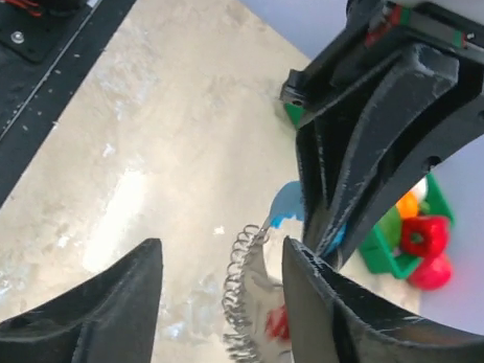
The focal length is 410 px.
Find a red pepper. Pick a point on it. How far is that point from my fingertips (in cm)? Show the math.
Where the fingertips would meet: at (220, 247), depth ≈ 14.9 cm
Red pepper: at (423, 239), depth ≈ 68.2 cm
Ahead = object depth - fingertip depth = 68.2 - 14.9 = 53.3 cm
Right of the fingertips ≈ 33.3 cm
Down from the fingertips ≈ 5.1 cm
Total distance = sqrt(ahead^2 + right^2 + down^2) = sqrt(53.3^2 + 33.3^2 + 5.1^2) = 63.1 cm
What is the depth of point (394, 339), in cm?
6.1
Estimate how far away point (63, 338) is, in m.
0.061
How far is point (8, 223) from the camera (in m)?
0.437
